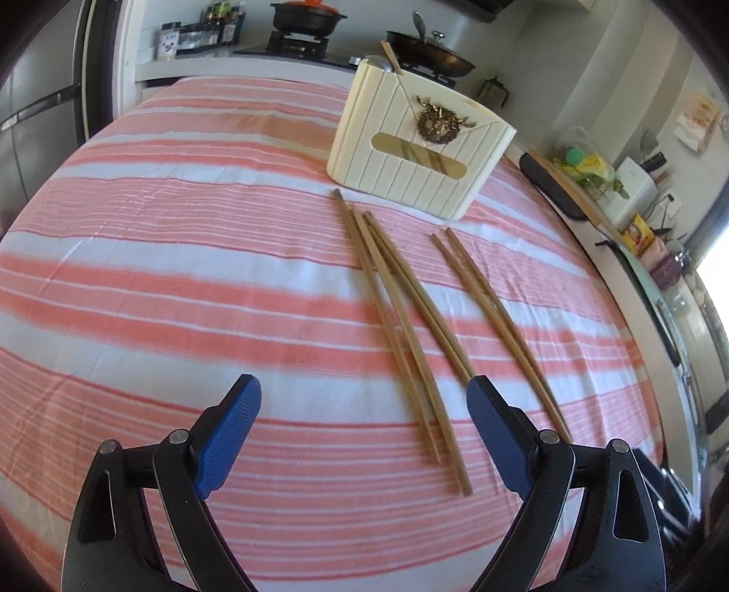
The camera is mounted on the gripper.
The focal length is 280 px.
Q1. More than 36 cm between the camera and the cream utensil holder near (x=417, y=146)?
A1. No

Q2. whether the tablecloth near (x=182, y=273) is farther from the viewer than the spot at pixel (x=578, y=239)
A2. No

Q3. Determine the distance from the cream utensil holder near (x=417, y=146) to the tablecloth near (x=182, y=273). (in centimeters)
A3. 21.8

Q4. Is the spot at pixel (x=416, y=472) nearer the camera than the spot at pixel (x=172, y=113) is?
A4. Yes

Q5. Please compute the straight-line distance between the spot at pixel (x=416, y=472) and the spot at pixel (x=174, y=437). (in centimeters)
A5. 11.8

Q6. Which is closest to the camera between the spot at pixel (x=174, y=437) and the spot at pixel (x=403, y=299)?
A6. spot at pixel (x=174, y=437)

